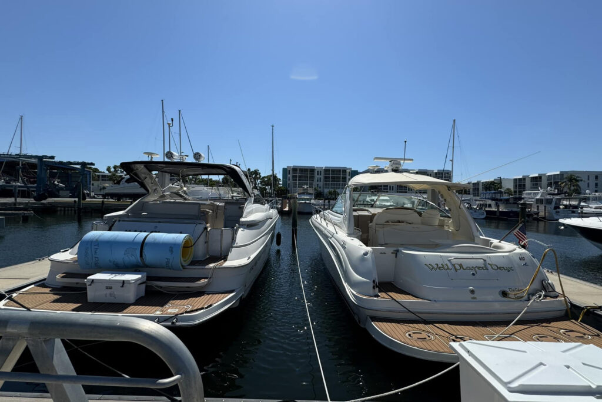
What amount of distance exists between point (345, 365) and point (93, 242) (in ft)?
15.1

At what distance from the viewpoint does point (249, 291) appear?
780 centimetres

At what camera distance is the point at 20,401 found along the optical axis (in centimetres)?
282

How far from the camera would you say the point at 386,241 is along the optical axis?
685cm

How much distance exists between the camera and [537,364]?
1812mm

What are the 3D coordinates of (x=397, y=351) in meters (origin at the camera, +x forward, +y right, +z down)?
(3.99, 1.24, 1.93)

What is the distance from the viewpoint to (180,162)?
7.74m

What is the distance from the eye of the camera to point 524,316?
4.75m

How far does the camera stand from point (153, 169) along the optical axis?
8039 millimetres

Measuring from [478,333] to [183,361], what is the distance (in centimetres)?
418

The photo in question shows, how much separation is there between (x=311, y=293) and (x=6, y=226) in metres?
30.3

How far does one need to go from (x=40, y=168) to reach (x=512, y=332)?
68987mm

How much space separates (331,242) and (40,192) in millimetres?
64587

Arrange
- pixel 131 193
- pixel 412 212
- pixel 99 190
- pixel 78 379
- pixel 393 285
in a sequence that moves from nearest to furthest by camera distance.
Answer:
pixel 78 379
pixel 393 285
pixel 412 212
pixel 131 193
pixel 99 190

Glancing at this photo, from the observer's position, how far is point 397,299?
4.91 m

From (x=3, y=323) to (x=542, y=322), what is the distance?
6.15m

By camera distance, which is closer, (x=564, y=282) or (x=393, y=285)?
(x=393, y=285)

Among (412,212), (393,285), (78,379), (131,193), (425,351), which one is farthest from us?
(131,193)

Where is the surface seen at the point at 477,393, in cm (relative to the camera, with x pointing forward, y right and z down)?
(185, 105, 115)

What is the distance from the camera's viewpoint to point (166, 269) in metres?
5.43

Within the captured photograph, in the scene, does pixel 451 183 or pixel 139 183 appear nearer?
pixel 451 183

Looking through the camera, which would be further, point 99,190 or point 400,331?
point 99,190

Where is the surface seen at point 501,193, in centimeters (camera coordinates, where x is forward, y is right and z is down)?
(7969, 5150, -196)
